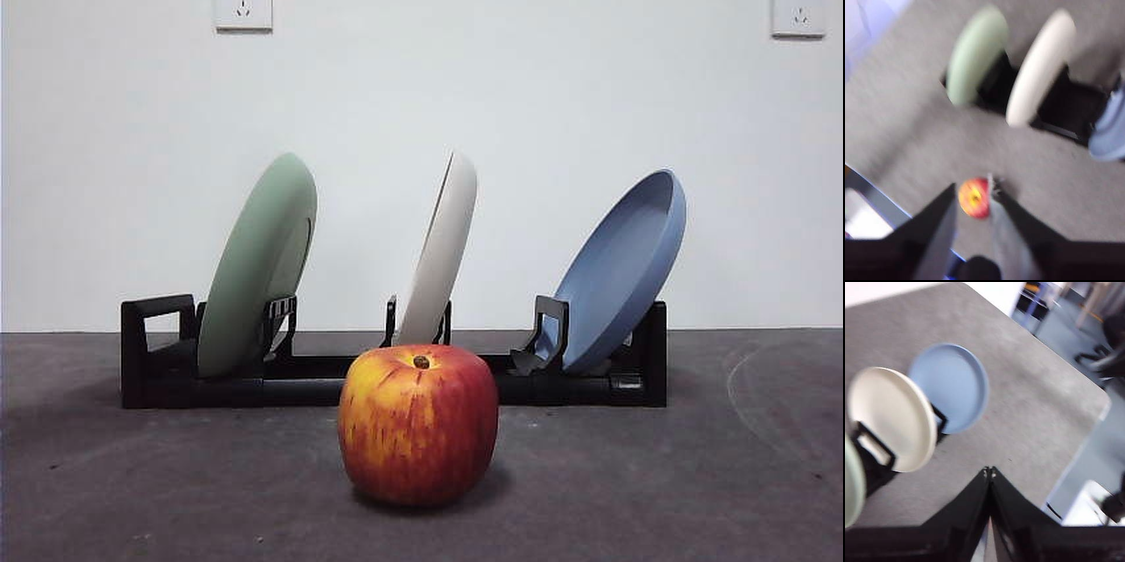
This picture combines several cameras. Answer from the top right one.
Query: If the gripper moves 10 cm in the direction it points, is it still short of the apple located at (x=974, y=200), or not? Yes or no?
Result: yes
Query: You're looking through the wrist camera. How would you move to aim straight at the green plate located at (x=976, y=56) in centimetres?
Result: 0.4 cm right and 4.0 cm up to line up with the green plate located at (x=976, y=56).
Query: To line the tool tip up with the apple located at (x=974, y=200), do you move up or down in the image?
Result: Direction: down.
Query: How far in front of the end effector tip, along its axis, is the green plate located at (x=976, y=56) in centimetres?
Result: 38.8 cm in the pointing direction.
